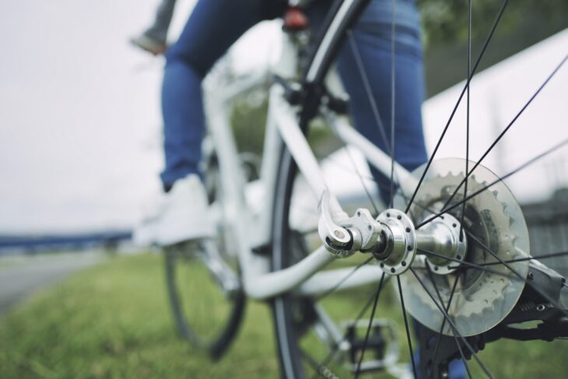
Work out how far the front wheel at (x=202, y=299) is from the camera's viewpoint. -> About 69.8 in.
